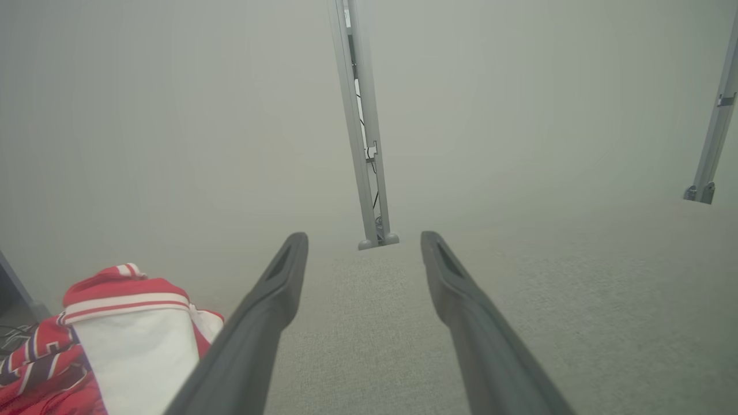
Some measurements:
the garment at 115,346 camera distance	22.8 centimetres
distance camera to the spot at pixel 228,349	6.1 centimetres
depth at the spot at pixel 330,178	71.2 centimetres
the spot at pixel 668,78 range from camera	68.8 centimetres
